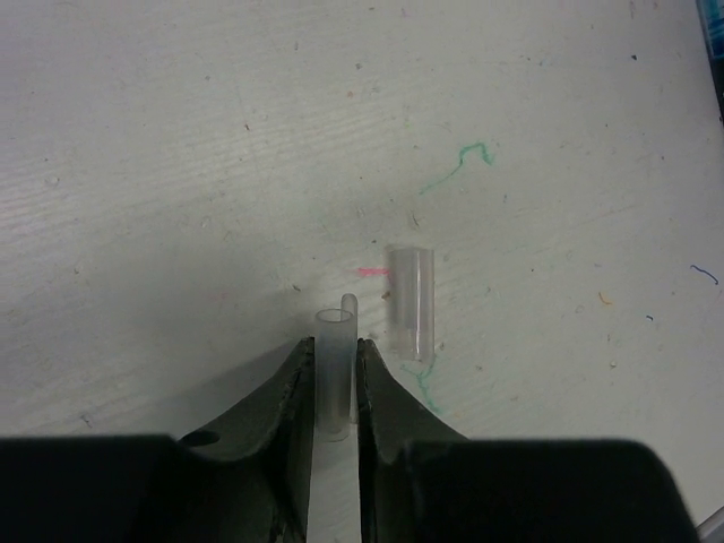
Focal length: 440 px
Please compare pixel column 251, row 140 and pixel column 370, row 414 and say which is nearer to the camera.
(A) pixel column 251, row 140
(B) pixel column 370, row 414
(B) pixel column 370, row 414
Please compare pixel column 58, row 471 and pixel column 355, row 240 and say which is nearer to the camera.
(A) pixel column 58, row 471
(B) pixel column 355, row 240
(A) pixel column 58, row 471
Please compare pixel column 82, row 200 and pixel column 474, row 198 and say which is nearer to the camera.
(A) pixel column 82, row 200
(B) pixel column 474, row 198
(A) pixel column 82, row 200
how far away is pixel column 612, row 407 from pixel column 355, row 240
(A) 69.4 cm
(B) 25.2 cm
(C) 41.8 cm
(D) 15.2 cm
(D) 15.2 cm
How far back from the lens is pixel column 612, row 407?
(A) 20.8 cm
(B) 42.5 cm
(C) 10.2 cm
(A) 20.8 cm
